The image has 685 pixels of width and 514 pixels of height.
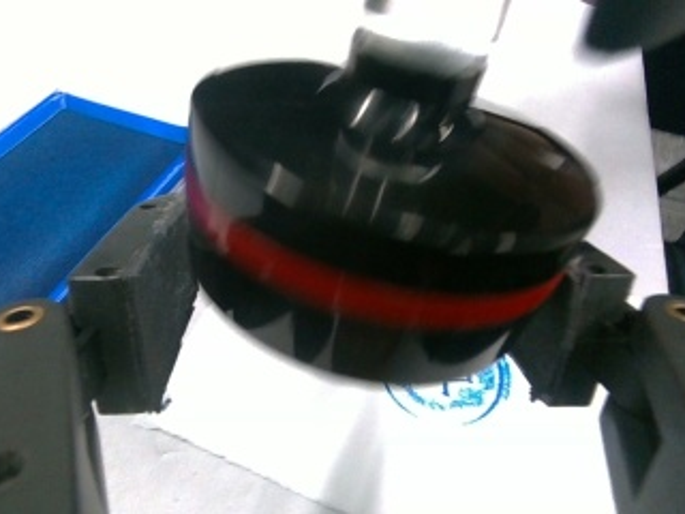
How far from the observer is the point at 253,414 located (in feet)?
0.452

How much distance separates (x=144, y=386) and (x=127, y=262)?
0.066ft

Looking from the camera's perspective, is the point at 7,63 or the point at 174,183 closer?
the point at 174,183

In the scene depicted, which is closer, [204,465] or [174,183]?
[204,465]

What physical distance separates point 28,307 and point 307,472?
9.1 cm

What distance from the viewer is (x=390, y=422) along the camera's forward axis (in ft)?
0.460

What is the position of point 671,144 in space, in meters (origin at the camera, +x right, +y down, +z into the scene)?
(0.824, -0.283, 1.231)

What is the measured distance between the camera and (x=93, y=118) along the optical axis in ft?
0.652

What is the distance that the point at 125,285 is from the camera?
65 millimetres

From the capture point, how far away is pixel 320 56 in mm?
269

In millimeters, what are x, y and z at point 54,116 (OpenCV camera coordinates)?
(-130, -63, 198)

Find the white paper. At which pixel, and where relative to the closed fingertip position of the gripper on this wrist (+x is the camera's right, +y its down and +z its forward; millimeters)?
[281,450], offset (-14, 60, 24)

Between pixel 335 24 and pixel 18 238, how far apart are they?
22.8cm

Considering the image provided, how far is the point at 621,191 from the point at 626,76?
10.4cm

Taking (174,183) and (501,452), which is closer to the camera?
(501,452)

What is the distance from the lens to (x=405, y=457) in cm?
13.4

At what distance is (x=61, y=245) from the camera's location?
154 mm

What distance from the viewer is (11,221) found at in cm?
15.9
